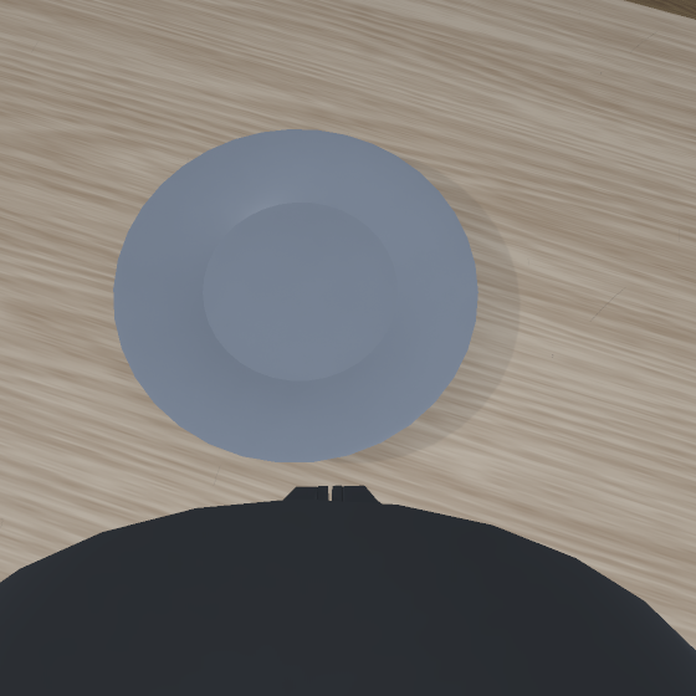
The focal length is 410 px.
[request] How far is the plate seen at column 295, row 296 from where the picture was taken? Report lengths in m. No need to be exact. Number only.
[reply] 0.21
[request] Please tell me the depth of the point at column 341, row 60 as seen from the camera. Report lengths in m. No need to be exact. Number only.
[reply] 0.26
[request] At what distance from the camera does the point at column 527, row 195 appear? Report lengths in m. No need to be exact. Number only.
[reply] 0.24
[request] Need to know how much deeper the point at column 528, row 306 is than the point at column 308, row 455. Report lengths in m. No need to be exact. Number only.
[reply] 0.04
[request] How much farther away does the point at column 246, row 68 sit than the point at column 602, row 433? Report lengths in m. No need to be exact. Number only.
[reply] 0.05
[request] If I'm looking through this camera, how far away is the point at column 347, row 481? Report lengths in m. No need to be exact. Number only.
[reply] 0.19
